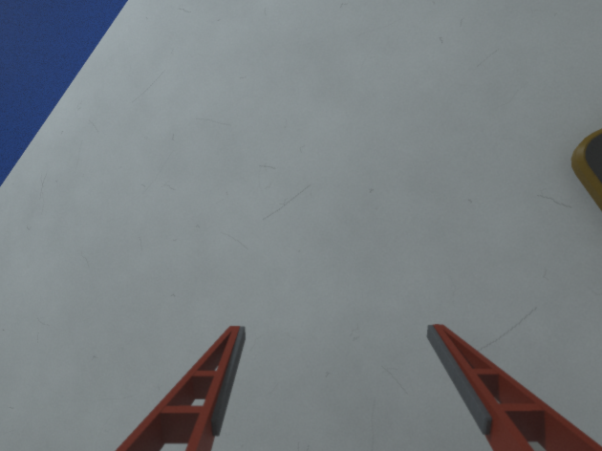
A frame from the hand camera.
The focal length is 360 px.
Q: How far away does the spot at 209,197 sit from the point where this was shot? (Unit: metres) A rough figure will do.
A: 0.18 metres.
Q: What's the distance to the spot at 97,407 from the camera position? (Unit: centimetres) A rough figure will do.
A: 18 centimetres.
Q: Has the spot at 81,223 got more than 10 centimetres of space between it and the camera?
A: Yep.
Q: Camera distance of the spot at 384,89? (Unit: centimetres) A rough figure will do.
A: 16 centimetres.
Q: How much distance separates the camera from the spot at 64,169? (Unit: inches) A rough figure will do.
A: 9 inches.
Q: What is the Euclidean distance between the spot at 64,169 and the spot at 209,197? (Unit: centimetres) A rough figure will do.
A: 11 centimetres.
